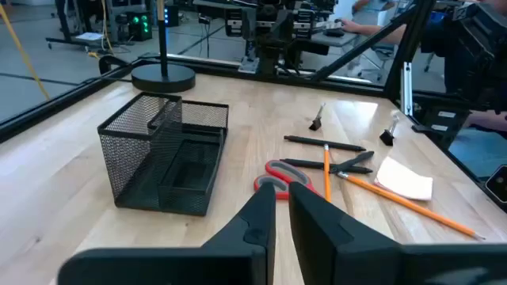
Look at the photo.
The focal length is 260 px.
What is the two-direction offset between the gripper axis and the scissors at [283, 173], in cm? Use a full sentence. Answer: Move the gripper 2.9 cm to the right and 10.8 cm down.
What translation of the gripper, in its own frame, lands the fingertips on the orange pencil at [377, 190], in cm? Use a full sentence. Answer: Shift 15.7 cm to the right, 12.3 cm down and 21.3 cm forward.
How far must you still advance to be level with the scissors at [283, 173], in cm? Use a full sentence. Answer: Ignoring sideways offset, the scissors at [283, 173] is ahead of the fingertips along the gripper's axis by 23.4 cm.
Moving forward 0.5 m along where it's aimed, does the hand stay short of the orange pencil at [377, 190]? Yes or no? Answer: No
